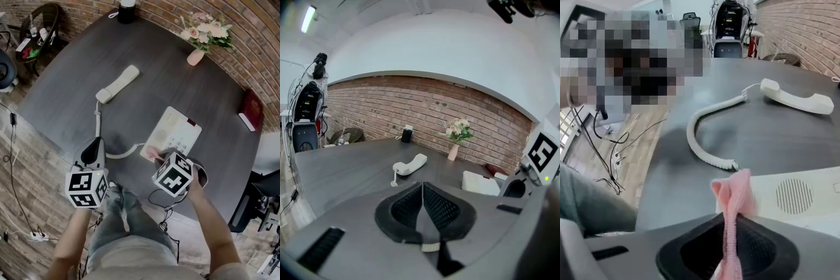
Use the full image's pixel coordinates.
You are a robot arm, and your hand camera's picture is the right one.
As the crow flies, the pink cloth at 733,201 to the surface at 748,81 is 36.9 cm.
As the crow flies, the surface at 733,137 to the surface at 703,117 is 8.7 cm.
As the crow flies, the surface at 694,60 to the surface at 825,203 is 24.6 cm.
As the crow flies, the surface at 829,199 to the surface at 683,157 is 23.1 cm.
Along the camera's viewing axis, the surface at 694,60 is 14.4 cm out.
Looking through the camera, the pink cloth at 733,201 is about 9.3 cm away.
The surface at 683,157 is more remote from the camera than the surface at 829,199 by 14.3 cm.
